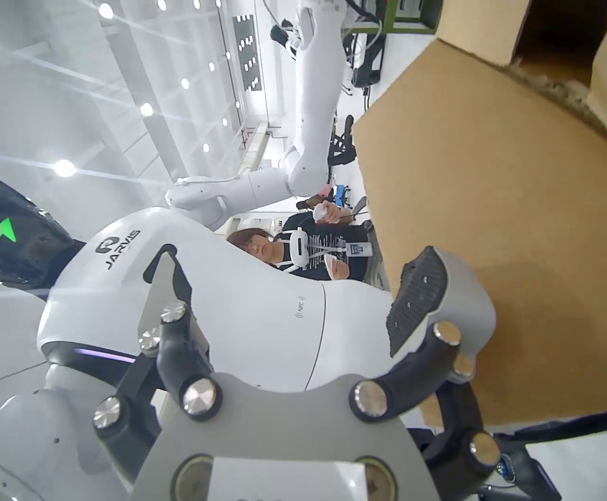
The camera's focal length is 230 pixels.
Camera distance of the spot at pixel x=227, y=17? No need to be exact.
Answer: Around 17 ft.
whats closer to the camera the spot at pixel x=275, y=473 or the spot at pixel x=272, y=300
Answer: The spot at pixel x=275, y=473.
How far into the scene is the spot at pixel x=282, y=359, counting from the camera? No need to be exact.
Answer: Around 1 ft.
